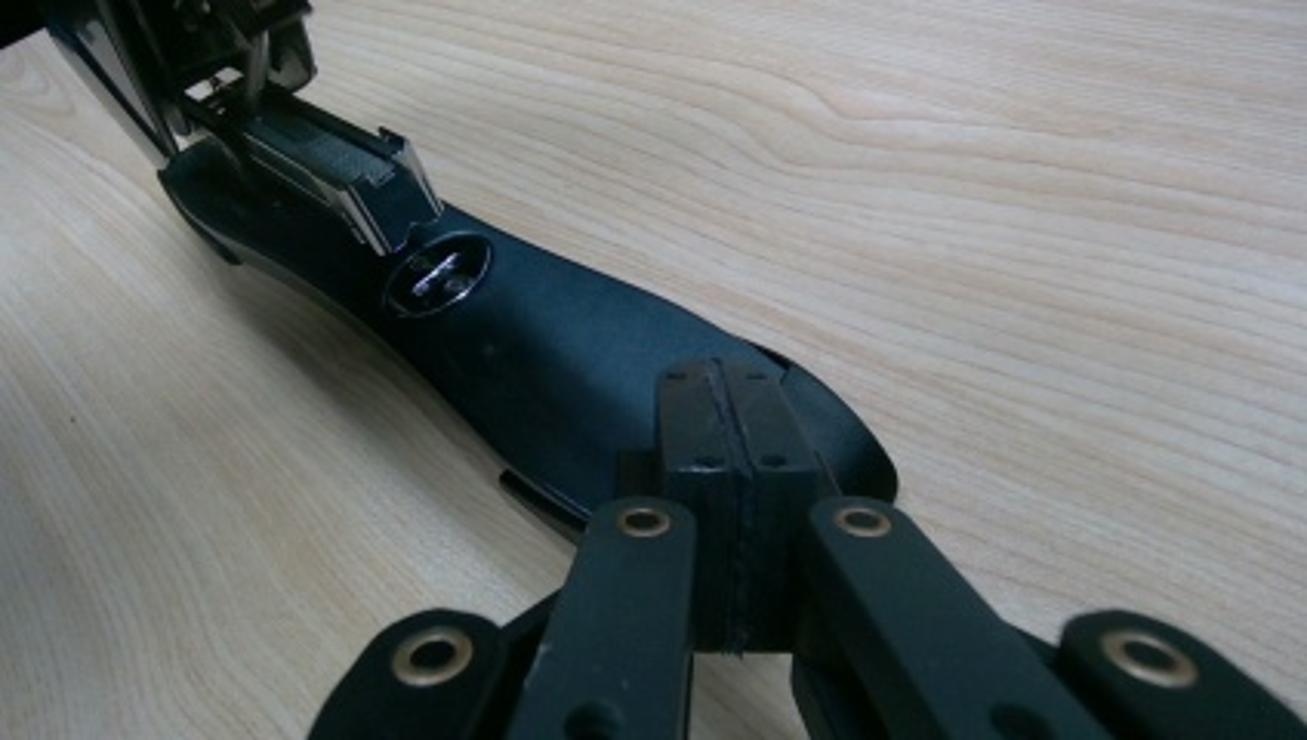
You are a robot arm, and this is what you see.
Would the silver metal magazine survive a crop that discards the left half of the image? no
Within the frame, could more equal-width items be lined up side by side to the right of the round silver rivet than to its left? yes
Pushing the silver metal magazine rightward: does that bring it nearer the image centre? yes
